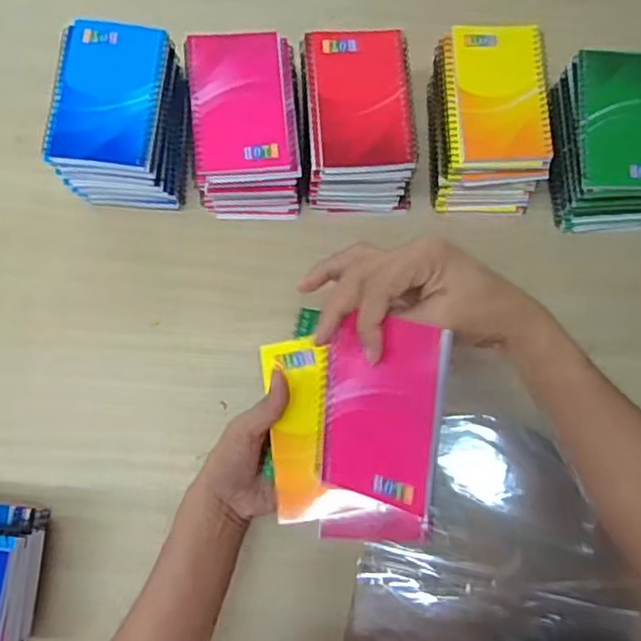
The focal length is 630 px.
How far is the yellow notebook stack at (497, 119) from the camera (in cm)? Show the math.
Edges: (490, 25), (490, 214)
True size ≈ 17.7 cm
Size in the image = 214 - 25 = 189 px
Distance = focal length · true size / size in the image = 630 · 17.7 / 189 = 59.0 cm
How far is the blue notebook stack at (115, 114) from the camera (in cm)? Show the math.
Edges: (115, 22), (116, 206)
True size ≈ 16.7 cm
Size in the image = √((116 - 115)² + (206 - 22)²) = 184 px
Distance = focal length · true size / size in the image = 630 · 16.7 / 184 = 57.2 cm
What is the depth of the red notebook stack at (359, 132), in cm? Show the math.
Edges: (356, 31), (364, 213)
True size ≈ 16.9 cm
Size in the image = √((364 - 356)² + (213 - 31)²) = 182 px
Distance = focal length · true size / size in the image = 630 · 16.9 / 182 = 58.5 cm
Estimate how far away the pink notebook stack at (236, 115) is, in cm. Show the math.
Edges: (237, 33), (251, 219)
True size ≈ 17.0 cm
Size in the image = √((251 - 237)² + (219 - 33)²) = 187 px
Distance = focal length · true size / size in the image = 630 · 17.0 / 187 = 57.3 cm
